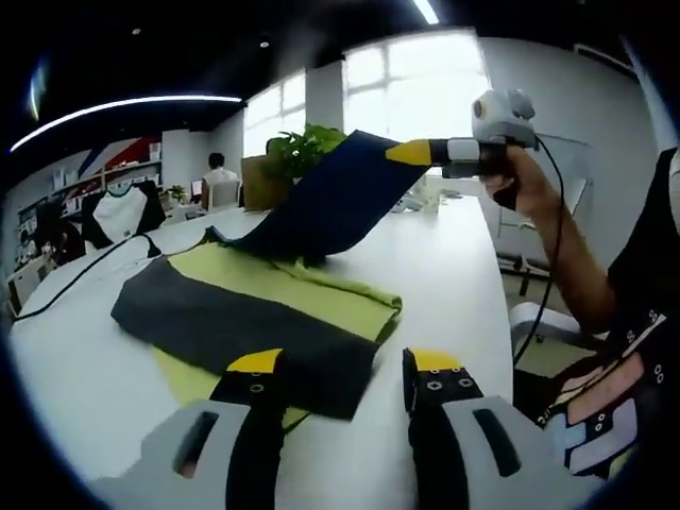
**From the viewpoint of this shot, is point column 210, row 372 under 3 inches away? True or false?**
false

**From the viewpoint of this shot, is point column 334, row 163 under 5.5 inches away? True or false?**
false

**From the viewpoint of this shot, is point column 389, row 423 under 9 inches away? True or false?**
true

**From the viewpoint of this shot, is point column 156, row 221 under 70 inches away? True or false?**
true

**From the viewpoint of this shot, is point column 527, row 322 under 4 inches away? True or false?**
false

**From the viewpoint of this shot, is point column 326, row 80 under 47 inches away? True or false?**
false

